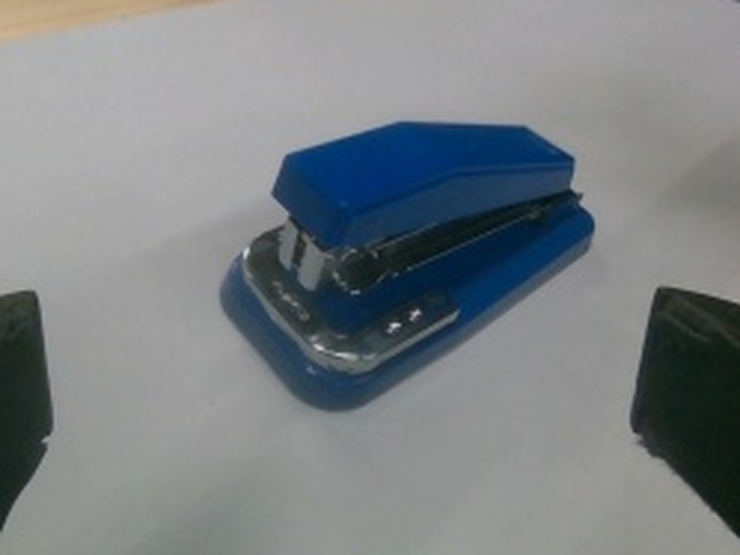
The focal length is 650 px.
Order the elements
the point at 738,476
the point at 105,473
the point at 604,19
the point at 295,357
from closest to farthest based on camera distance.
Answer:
the point at 738,476 → the point at 105,473 → the point at 295,357 → the point at 604,19

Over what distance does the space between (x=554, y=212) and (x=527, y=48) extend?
0.17 meters

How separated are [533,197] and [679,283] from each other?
0.07m

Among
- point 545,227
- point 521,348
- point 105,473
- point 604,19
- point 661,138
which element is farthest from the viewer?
point 604,19

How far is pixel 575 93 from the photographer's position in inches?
13.16

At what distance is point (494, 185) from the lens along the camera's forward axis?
18.6cm

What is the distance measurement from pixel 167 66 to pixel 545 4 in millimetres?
247

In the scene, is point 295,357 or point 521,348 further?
point 521,348

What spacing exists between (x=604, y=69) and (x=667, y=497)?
9.83 inches

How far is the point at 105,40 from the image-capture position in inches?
10.84

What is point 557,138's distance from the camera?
0.30m

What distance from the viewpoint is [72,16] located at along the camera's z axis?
0.33 m

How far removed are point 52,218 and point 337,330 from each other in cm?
10.2

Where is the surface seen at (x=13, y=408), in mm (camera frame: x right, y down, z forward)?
(-45, 16, 75)

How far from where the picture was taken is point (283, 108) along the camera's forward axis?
269mm

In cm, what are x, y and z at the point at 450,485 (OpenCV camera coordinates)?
(2.0, 5.2, 16.7)

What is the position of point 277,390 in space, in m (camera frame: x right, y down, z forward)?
(-0.025, 0.030, 0.172)

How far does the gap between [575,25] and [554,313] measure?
0.24m

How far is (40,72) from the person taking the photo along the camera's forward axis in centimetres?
24.7

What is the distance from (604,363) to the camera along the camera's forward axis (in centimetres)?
21.0

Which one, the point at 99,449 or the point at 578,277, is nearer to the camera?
the point at 99,449

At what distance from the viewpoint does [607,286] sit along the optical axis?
23.6cm

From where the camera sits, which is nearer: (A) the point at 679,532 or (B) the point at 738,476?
(B) the point at 738,476
